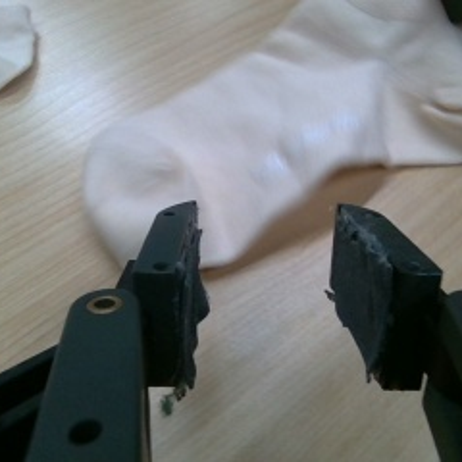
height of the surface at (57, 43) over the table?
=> It's 0.0 centimetres up.
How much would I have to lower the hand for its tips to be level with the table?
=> I'd estimate 2.5 centimetres.
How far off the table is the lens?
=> The camera is at 12.3 centimetres.
